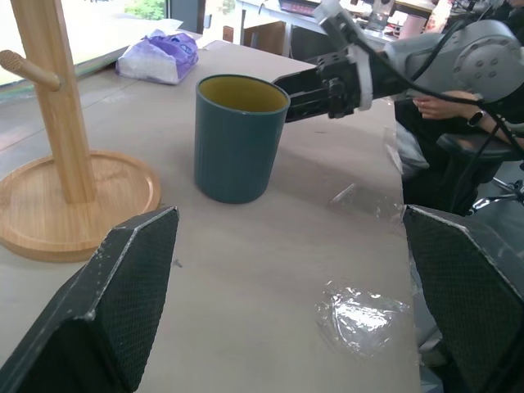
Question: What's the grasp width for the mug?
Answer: Somewhere near 6.9cm.

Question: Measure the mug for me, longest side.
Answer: 11.3cm end to end.

